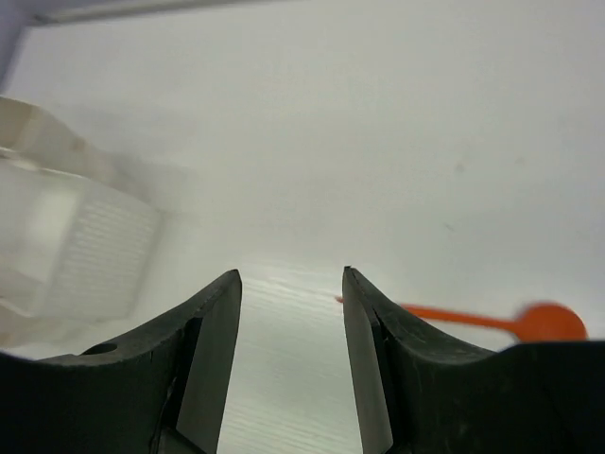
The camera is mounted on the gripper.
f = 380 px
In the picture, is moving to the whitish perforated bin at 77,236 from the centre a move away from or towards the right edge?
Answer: away from
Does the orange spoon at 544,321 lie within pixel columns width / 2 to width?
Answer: yes
